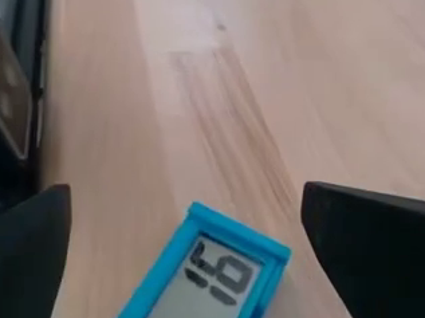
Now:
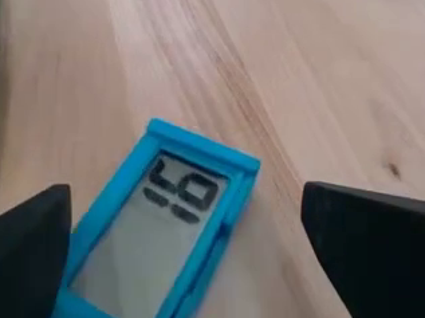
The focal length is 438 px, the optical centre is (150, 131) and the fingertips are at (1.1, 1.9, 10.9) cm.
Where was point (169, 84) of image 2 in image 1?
[205, 159]
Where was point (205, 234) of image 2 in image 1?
[242, 315]
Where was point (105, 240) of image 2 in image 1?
[153, 315]
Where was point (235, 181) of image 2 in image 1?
[268, 267]
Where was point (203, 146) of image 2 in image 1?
[239, 232]
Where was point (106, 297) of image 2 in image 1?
out of view
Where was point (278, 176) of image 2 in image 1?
[309, 266]
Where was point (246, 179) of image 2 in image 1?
[278, 265]
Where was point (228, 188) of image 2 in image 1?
[261, 273]
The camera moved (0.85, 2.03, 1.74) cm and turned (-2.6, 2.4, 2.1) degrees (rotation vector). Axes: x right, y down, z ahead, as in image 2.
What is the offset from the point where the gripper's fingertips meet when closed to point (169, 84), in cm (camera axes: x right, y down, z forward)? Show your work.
Match in image 1: (205, 159)
Lens distortion: small
With the camera's turn undone = (205, 159) rotated by (2.6, -2.4, -2.1) degrees = (187, 137)
Parallax in y = 137 - 84 = 53 px
Pixels from centre = 137 - 131 = 6 px
Depth = (focal length * move down - pixels from centre * move ahead) / parallax = (438 * 2.03 - 6 * 1.74) / 53 = (889.14 - 10.44) / 53 = 878.7 / 53 = 16.6 cm
Right of the camera = (x - centre x) * depth / focal length = (169 - 150) * 16.6 / 438 = 0.7 cm
Down from the camera = (y - centre y) * depth / focal length = (84 - 131) * 16.6 / 438 = -1.8 cm
Offset = (right, down, depth) - fingertips = (0.7, -1.8, 16.6) - (1.1, 1.9, 10.9) = (-0.4, -3.7, 5.7) cm
Would the fingertips close on that exact spot? no
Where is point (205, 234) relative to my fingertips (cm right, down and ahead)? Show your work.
Match in image 1: (242, 315)
Lens distortion: small
With the camera's turn undone = (242, 315) rotated by (2.6, -2.4, -2.1) degrees = (228, 288)
Parallax in y = 288 - 234 = 54 px
Pixels from centre = 288 - 131 = 157 px
Depth = (focal length * move down - pixels from centre * move ahead) / parallax = (438 * 2.03 - 157 * 1.74) / 54 = (889.14 - 273.18) / 54 = 615.96 / 54 = 11.4 cm
Right of the camera = (x - centre x) * depth / focal length = (205 - 150) * 11.4 / 438 = 1.4 cm
Down from the camera = (y - centre y) * depth / focal length = (234 - 131) * 11.4 / 438 = 2.7 cm
Offset = (right, down, depth) - fingertips = (1.4, 2.7, 11.4) - (1.1, 1.9, 10.9) = (0.3, 0.8, 0.5) cm
Would the fingertips close on that exact spot? yes
